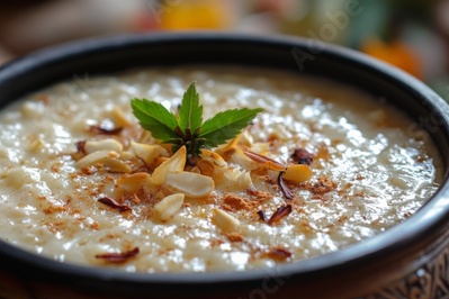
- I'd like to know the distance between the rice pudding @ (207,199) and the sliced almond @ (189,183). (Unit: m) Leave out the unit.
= 0.007
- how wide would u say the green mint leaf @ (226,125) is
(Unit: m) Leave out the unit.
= 0.008
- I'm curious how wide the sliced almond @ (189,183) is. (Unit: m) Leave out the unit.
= 0.007
